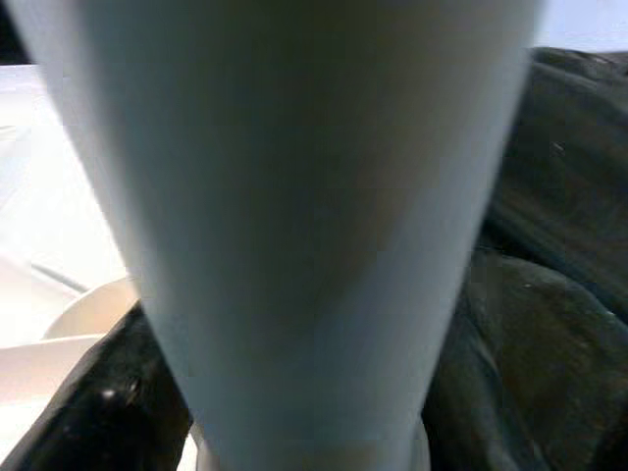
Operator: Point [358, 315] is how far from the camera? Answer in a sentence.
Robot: I'd say 5.6 cm.
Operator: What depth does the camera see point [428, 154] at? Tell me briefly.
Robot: Looks like 7.2 cm.
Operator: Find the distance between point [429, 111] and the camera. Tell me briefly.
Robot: Roughly 7.0 cm.
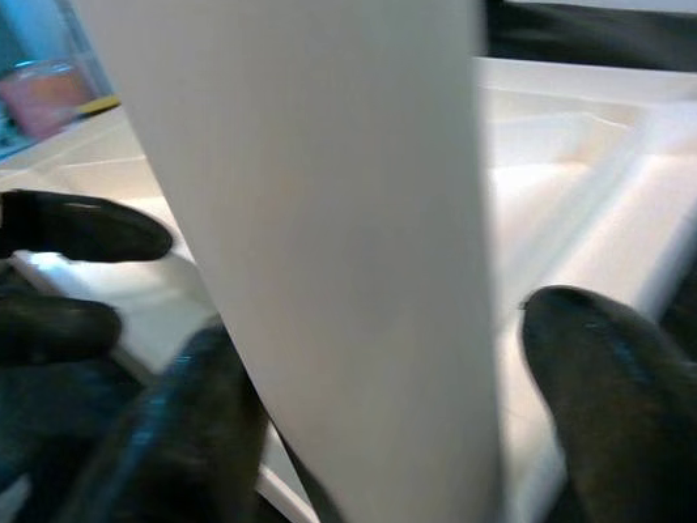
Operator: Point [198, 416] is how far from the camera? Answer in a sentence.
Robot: I'd say 6.6 cm.
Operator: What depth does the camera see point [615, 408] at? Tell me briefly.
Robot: Looks like 6.7 cm.
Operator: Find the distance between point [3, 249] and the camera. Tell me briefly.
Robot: Roughly 21.8 cm.
